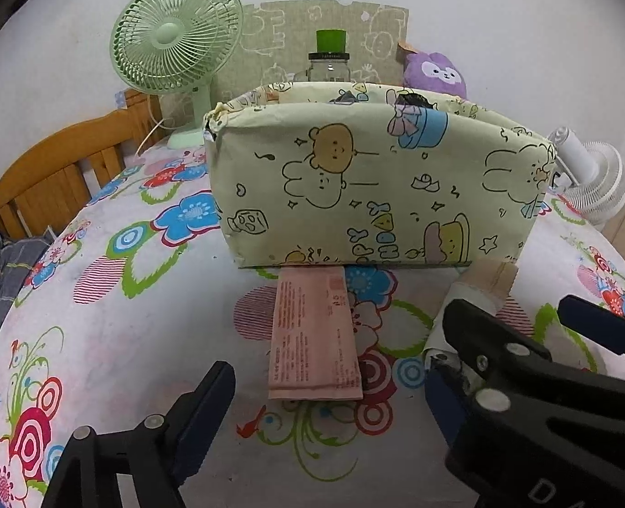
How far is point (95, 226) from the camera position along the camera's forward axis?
249 millimetres

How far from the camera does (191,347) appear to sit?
0.133 meters

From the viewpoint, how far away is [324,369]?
0.111 metres

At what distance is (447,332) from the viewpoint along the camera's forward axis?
0.100 metres

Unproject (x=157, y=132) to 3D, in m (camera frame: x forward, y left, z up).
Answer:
(0.536, 0.358, 0.293)

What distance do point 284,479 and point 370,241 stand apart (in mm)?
127

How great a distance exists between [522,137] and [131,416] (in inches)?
9.65

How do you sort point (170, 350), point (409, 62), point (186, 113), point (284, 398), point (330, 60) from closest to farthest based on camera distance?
point (284, 398), point (170, 350), point (330, 60), point (409, 62), point (186, 113)

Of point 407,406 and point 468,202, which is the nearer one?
point 407,406

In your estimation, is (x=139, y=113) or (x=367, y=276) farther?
(x=139, y=113)

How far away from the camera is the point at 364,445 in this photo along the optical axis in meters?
0.093

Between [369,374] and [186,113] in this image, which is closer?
[369,374]

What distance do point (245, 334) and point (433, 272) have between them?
12.1cm

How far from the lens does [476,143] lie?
11.3 cm

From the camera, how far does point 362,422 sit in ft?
0.331

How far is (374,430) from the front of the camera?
9.8cm

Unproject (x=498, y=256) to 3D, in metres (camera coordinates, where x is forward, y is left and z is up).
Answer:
(0.158, -0.124, 0.002)

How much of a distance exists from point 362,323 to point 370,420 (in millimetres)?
52

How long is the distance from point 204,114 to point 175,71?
137 mm

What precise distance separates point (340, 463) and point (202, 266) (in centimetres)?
14.8

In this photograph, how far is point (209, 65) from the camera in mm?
343

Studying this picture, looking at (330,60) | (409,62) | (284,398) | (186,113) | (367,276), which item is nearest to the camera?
(284,398)

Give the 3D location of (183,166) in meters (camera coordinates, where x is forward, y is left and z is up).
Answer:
(0.353, 0.181, 0.127)
